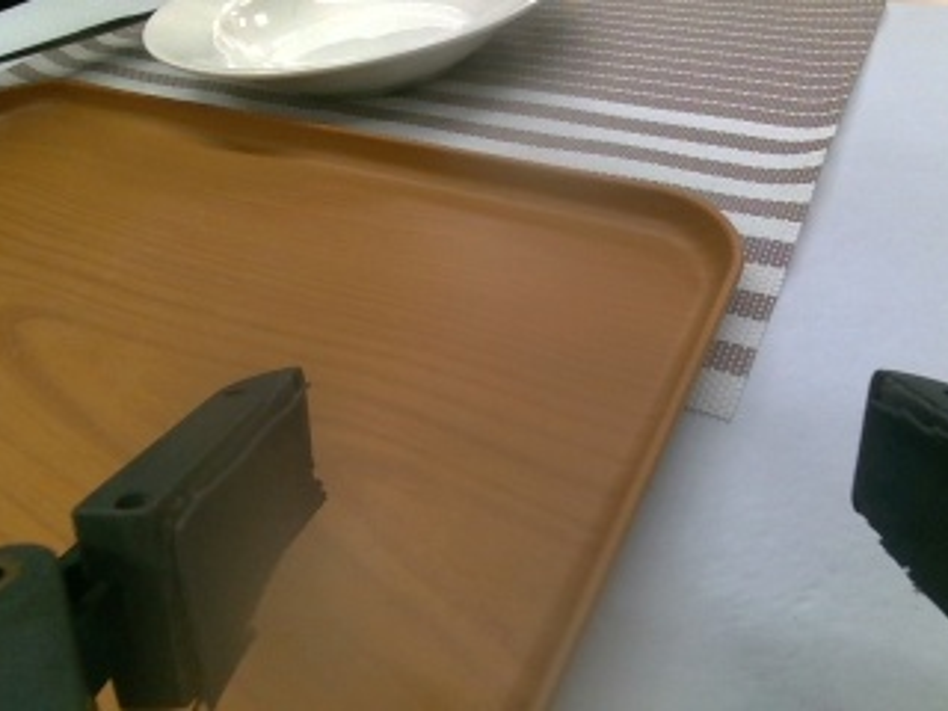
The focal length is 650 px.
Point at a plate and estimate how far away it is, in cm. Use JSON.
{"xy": [300, 45], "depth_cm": 34.6}
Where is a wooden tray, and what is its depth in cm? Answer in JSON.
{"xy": [155, 244], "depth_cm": 22.8}
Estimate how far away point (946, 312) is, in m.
0.180
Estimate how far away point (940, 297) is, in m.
0.184
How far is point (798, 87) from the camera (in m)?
0.271
